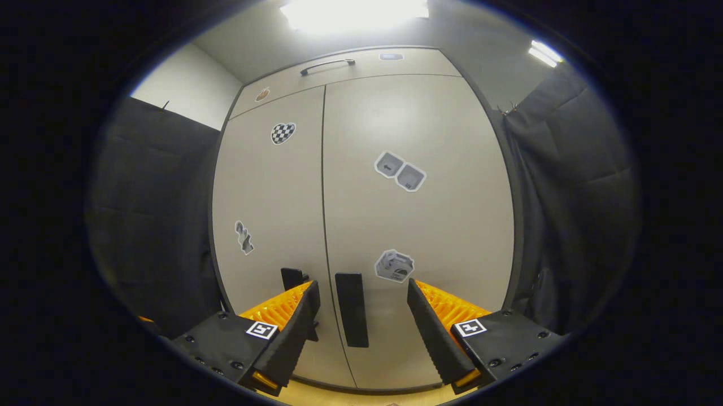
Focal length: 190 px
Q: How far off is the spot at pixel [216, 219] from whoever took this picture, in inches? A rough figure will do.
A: 11 inches
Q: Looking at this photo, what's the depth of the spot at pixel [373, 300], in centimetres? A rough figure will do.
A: 21 centimetres
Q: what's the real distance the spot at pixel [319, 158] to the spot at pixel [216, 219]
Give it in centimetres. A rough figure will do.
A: 26 centimetres
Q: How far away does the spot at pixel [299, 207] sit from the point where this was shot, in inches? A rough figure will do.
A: 9 inches
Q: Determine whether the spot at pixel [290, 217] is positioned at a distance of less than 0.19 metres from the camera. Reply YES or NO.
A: NO
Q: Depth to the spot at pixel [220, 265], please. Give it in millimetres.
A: 266 millimetres
